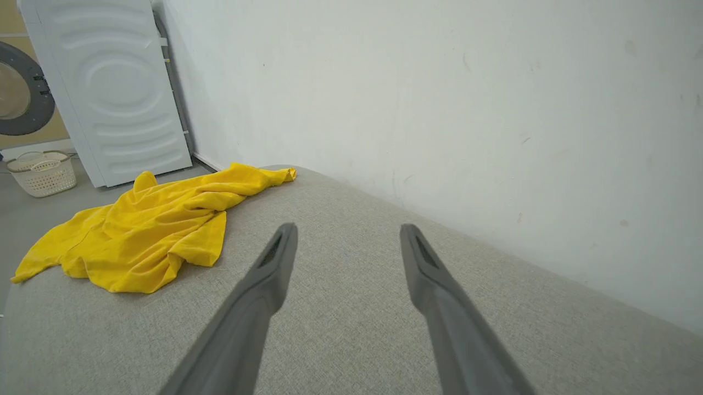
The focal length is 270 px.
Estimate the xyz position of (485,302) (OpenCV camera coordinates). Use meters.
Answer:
(0.134, 0.105, 0.265)

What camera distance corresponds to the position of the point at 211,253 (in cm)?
29.9

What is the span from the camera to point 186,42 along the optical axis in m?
1.219

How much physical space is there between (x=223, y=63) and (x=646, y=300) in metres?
1.292

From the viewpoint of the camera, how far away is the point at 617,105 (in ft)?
1.026

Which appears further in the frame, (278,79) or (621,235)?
(278,79)

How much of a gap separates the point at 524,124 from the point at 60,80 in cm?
167.4

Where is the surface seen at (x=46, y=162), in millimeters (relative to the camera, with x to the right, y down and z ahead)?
(-1574, -178, 1342)

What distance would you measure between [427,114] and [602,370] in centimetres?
42.0

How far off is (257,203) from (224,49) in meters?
0.824

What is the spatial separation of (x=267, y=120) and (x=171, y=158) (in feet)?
3.066

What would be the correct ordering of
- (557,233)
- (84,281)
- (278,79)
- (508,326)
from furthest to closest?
(278,79), (557,233), (84,281), (508,326)

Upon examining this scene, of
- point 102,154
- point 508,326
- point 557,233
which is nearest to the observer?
point 508,326

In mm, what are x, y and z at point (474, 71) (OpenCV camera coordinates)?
(196, -196, 417)

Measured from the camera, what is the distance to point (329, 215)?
40.8cm

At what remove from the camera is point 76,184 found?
1.514 meters

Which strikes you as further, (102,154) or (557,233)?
(102,154)

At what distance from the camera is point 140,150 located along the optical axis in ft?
4.592

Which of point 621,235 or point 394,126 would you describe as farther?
point 394,126

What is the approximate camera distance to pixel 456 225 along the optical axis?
1.751 feet

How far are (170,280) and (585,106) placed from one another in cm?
53.4

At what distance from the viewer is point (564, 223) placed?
0.398m

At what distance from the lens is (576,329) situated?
24.1 cm
